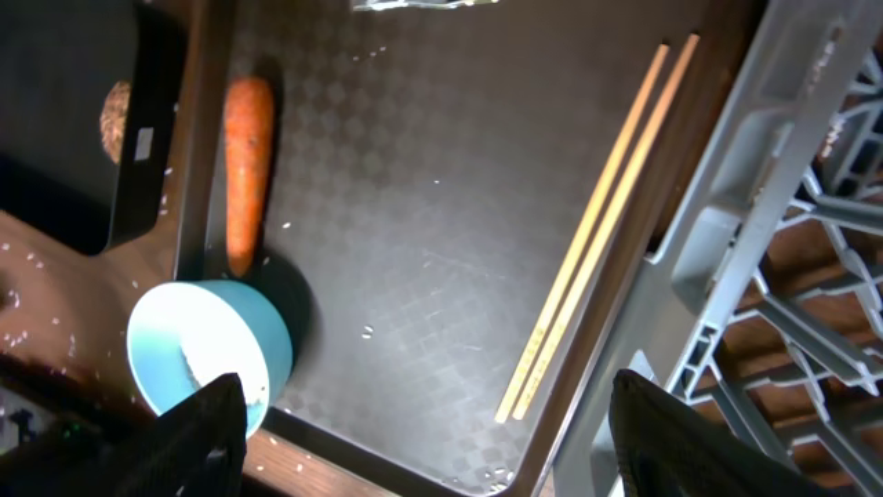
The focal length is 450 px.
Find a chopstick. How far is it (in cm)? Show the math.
Location: (611, 167)
Edges: (500, 421), (665, 46)
Size in pixels = sqrt((665 - 500)^2 + (421 - 46)^2) = 410 px
Actual size: about 24.1 cm
Distance from the camera = focal length * actual size / size in pixels = 450 * 24.1 / 410 = 26.5 cm
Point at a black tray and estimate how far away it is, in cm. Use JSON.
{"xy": [77, 46], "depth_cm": 33.3}
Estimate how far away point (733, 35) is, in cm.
21.7
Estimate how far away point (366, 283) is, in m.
0.306
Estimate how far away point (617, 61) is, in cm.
23.6
